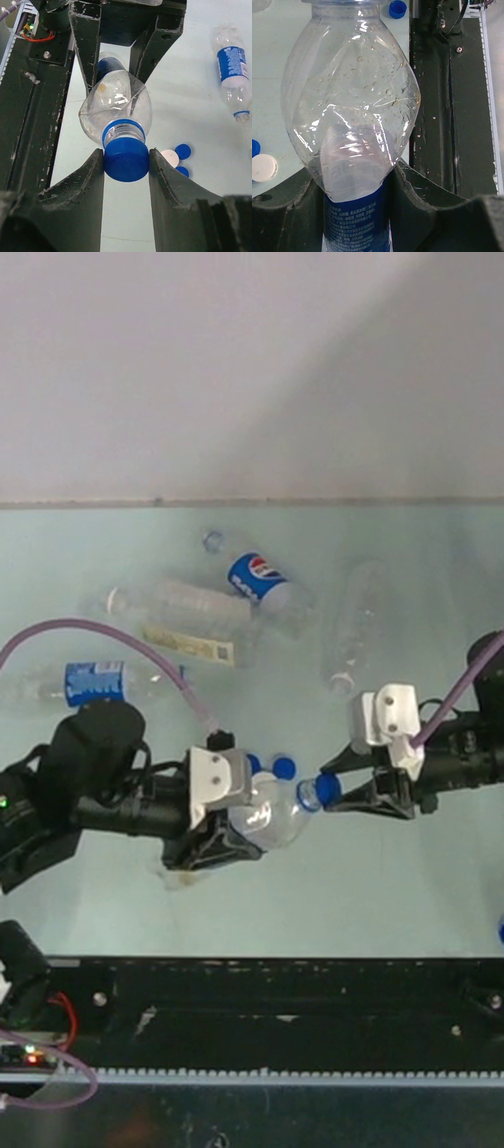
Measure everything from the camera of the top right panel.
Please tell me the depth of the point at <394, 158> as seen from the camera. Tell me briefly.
10.3cm, roughly.
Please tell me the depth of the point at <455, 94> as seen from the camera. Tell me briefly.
36.6cm, roughly.
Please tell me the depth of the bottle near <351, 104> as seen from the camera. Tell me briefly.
9.2cm, roughly.
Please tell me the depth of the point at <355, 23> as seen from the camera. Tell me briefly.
8.8cm, roughly.
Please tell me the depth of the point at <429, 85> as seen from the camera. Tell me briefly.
36.8cm, roughly.
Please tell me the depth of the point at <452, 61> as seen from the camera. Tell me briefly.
38.3cm, roughly.
